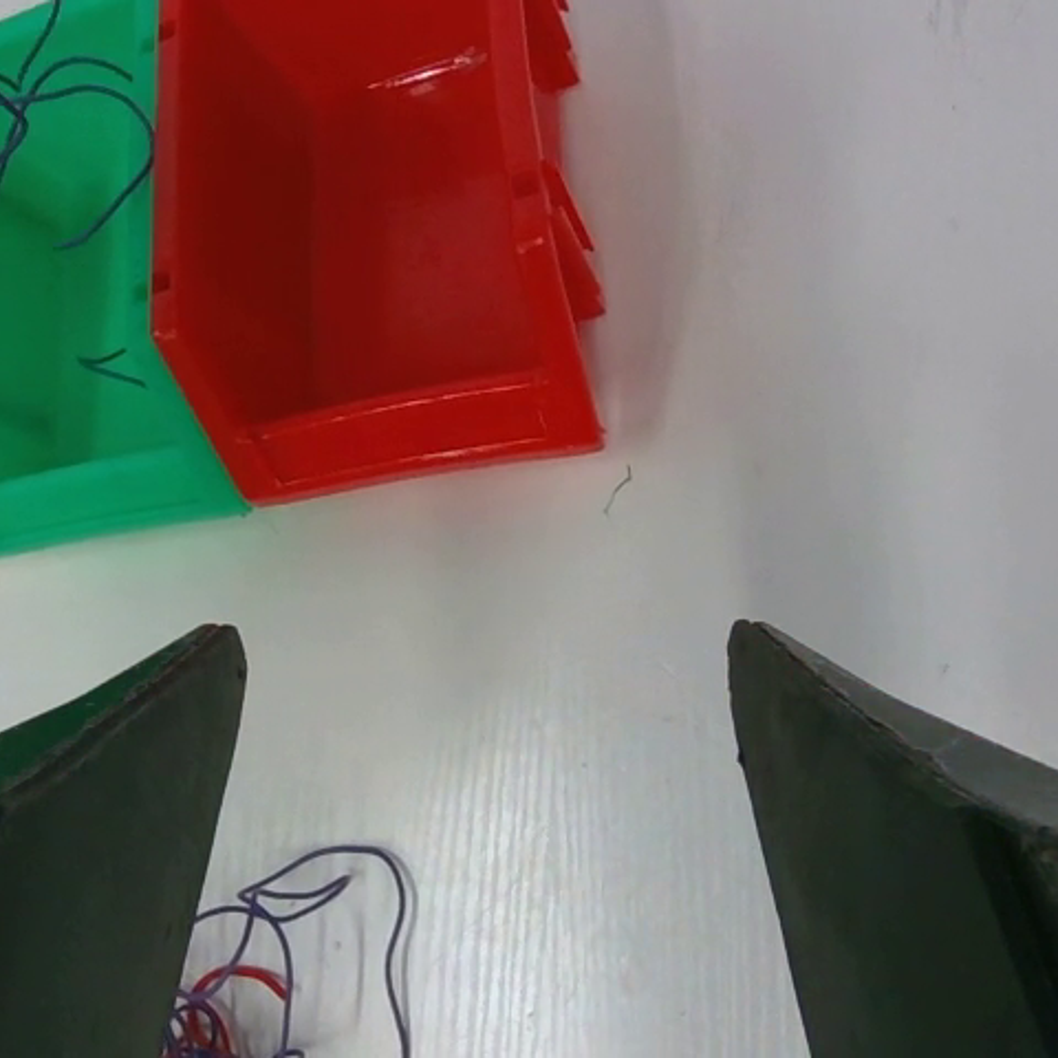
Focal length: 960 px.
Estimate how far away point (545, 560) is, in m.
0.304
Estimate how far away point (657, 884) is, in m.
0.272
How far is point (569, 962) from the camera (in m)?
0.276
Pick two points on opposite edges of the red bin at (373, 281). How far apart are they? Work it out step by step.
Actual span ≈ 12.8 cm
Opposite edges: (155, 251), (589, 251)
Apparent span = 589 − 155 = 434 px
